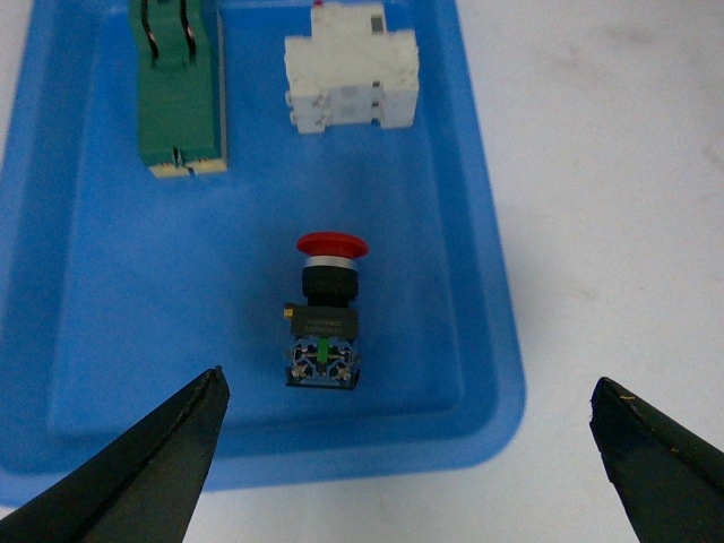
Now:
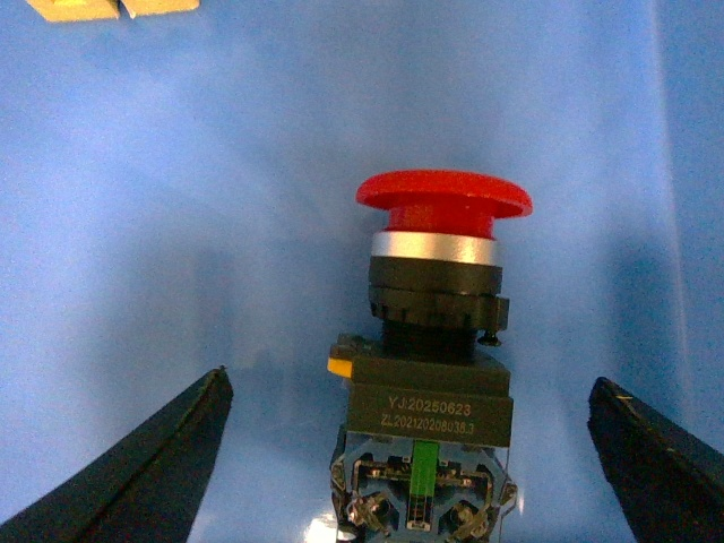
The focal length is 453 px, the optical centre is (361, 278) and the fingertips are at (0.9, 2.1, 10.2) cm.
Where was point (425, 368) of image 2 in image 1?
[322, 309]
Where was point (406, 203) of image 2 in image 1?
[316, 245]
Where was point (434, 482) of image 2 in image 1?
[327, 355]
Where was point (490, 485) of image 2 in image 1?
[350, 356]
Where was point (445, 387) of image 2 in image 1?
[330, 315]
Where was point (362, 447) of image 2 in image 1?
[297, 341]
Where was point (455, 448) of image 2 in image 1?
[335, 340]
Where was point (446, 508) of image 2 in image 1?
[332, 366]
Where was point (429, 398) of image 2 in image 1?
[324, 319]
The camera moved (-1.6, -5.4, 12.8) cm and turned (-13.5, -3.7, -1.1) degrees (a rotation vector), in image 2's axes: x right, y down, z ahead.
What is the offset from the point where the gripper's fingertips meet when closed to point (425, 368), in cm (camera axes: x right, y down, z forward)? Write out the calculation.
In image 1: (322, 309)
Lens distortion: small
Corrected for the turn = (322, 309) rotated by (13.5, 3.7, 1.1) degrees = (352, 201)
Parallax in y = 201 - 368 = -167 px
Pixels from centre = 201 - 278 = -77 px
Depth = (focal length × move down - pixels from centre × move ahead) / parallax = (453 × (-5.4) - (-77) × 12.8) / (-167) = (-2446.2 - (-985.6)) / (-167) = -1460.6 / (-167) = 8.7 cm
Right of the camera = (x - centre x) × depth / focal length = (425 - 361) × 8.7 / 453 = 1.2 cm
Down from the camera = (y - centre y) × depth / focal length = (368 - 278) × 8.7 / 453 = 1.7 cm
Offset = (right, down, depth) - fingertips = (1.2, 1.7, 8.7) - (0.9, 2.1, 10.2) = (0.3, -0.4, -1.5) cm
Would the fingertips close on that exact spot? maybe
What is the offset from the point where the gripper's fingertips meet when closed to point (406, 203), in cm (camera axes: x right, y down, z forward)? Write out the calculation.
In image 1: (316, 245)
Lens distortion: small
Corrected for the turn = (316, 245) rotated by (13.5, 3.7, 1.1) degrees = (346, 133)
Parallax in y = 133 - 203 = -70 px
Pixels from centre = 133 - 278 = -145 px
Depth = (focal length × move down - pixels from centre × move ahead) / parallax = (453 × (-5.4) - (-145) × 12.8) / (-70) = (-2446.2 - (-1856)) / (-70) = -590.2 / (-70) = 8.4 cm
Right of the camera = (x - centre x) × depth / focal length = (406 - 361) × 8.4 / 453 = 0.8 cm
Down from the camera = (y - centre y) × depth / focal length = (203 - 278) × 8.4 / 453 = -1.4 cm
Offset = (right, down, depth) - fingertips = (0.8, -1.4, 8.4) - (0.9, 2.1, 10.2) = (-0.1, -3.5, -1.8) cm
Would the fingertips close on that exact spot? no
